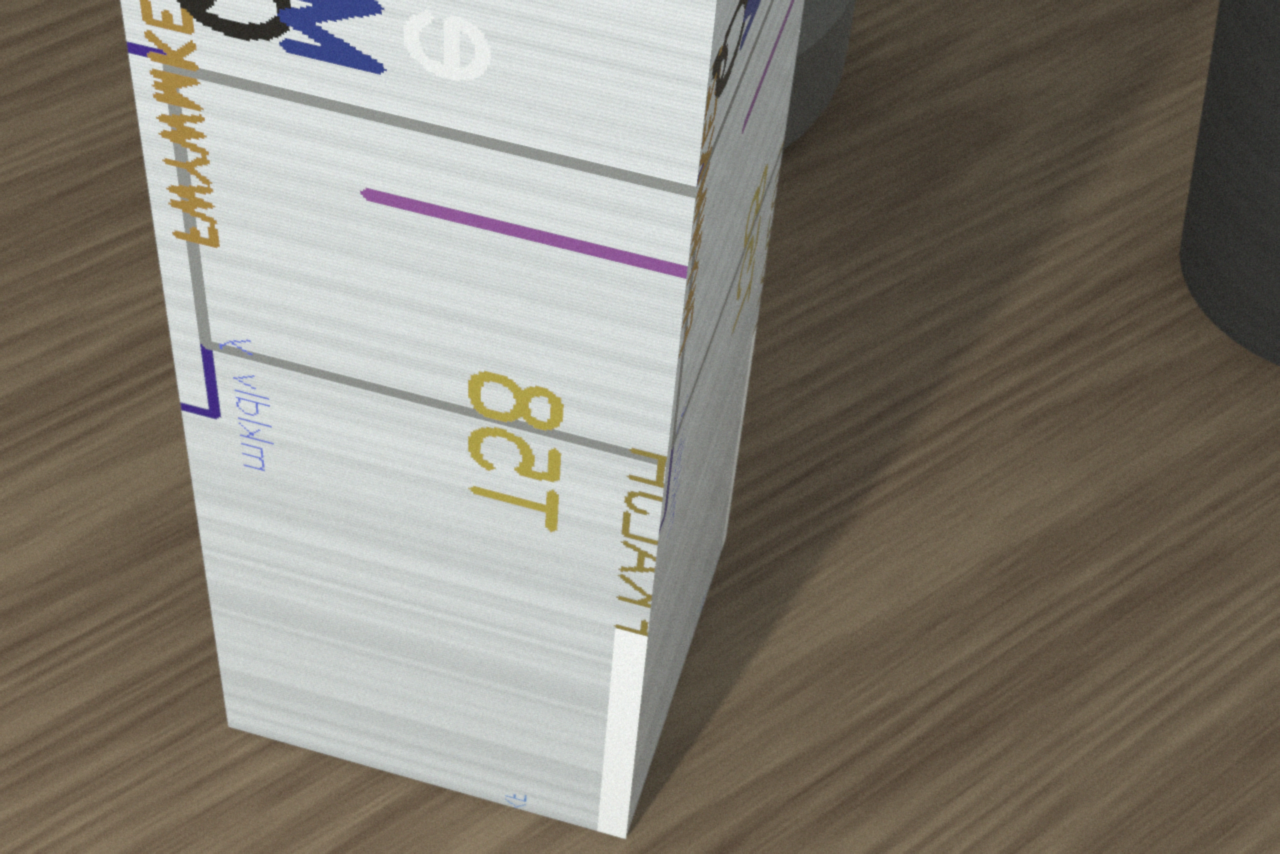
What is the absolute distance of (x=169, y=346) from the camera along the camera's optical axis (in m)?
0.450

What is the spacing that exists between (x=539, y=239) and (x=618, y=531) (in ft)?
0.185

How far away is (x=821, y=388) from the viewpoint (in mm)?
454

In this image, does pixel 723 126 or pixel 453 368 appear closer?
pixel 723 126

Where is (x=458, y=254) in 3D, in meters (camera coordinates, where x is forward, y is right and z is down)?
(0.284, -0.024, -0.023)

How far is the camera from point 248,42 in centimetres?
26.7

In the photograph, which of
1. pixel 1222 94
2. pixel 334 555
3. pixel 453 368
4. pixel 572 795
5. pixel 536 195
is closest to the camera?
pixel 536 195

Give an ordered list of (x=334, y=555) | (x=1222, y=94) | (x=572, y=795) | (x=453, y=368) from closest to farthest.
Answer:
(x=453, y=368)
(x=334, y=555)
(x=572, y=795)
(x=1222, y=94)

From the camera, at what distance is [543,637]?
342 mm

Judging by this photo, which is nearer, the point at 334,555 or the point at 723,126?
the point at 723,126

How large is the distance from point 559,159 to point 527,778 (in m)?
0.143

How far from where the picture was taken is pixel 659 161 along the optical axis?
0.262 meters

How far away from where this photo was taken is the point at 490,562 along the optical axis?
1.087 feet

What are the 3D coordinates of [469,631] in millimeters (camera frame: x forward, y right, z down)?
(346, -27, 33)

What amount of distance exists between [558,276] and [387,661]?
0.336 feet

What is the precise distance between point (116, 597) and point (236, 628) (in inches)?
2.07

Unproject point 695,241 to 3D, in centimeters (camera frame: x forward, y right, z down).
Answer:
(27.5, 0.7, -2.3)

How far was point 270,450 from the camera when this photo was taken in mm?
326

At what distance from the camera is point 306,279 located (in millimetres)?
296

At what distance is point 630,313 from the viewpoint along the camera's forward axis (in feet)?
0.928

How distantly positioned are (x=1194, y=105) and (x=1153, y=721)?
7.13 inches

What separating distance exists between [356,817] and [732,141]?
0.155m

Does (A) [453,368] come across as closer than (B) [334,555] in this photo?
Yes
